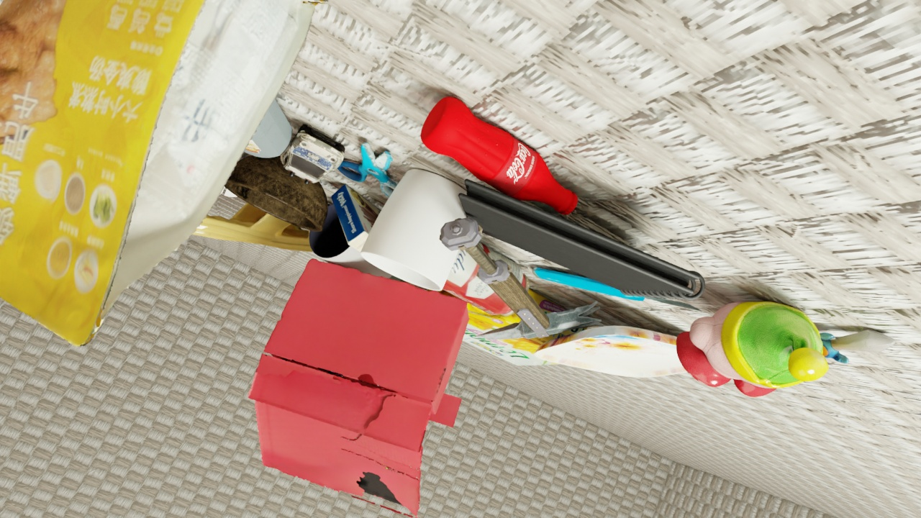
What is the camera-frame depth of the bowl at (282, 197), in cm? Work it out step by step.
Edges: (235, 166), (326, 212)
Physical size parallel to the image plane ≈ 11.6 cm
Apparent size = √((326 − 235)² + (212 − 166)²) = 102 px
Focal length ≈ 660 px
Depth = focal length × physical size / apparent size = 660 × 11.6 / 102 = 75.1 cm
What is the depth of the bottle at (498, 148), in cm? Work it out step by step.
Edges: (428, 113), (574, 209)
Physical size parallel to the image plane ≈ 11.7 cm
Apparent size = √((574 − 428)² + (209 − 113)²) = 175 px
Depth = focal length × physical size / apparent size = 660 × 11.7 / 175 = 44.1 cm
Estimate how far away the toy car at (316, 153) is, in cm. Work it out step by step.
Edges: (292, 138), (338, 168)
Physical size parallel to the image plane ≈ 5.2 cm
Apparent size = √((338 − 292)² + (168 − 138)²) = 55 px
Depth = focal length × physical size / apparent size = 660 × 5.2 / 55 = 62.4 cm
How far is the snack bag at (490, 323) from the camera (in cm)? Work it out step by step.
Edges: (463, 338), (558, 337)
Physical size parallel to the image plane ≈ 13.0 cm
Apparent size = √((558 − 463)² + (338 − 337)²) = 95 px
Depth = focal length × physical size / apparent size = 660 × 13.0 / 95 = 90.3 cm
